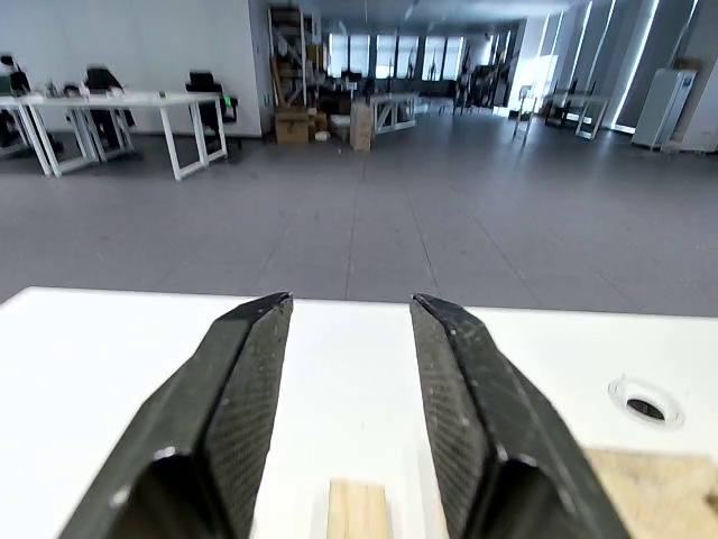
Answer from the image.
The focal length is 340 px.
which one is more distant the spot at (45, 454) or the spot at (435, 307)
The spot at (45, 454)
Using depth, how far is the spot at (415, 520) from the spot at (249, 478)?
20.6 centimetres
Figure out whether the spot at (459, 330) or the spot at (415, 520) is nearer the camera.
The spot at (459, 330)
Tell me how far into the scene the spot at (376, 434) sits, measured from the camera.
27.8 centimetres
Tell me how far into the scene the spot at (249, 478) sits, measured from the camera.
6.6 centimetres
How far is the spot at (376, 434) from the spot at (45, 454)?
25.3 centimetres
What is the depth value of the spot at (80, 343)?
35.4 centimetres
